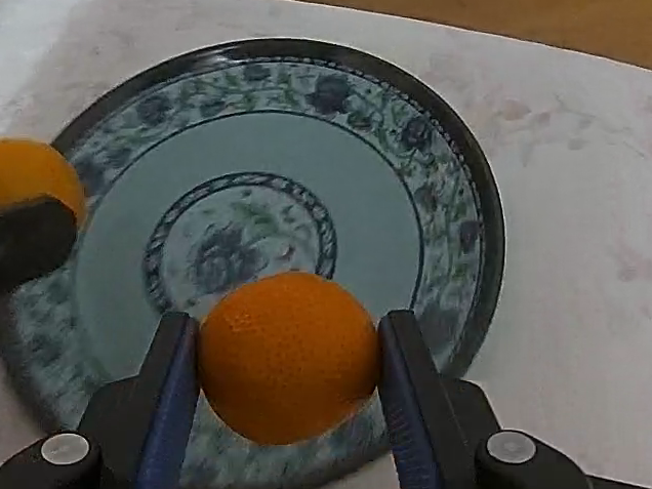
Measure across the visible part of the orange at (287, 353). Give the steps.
Real size ≈ 3.1 cm
Opposite edges: (262, 279), (314, 434)
Size in pixels = √((314 - 262)² + (434 - 279)²) = 163 px
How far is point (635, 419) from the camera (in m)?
0.160
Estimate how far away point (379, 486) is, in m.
0.165
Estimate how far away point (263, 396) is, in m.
0.108
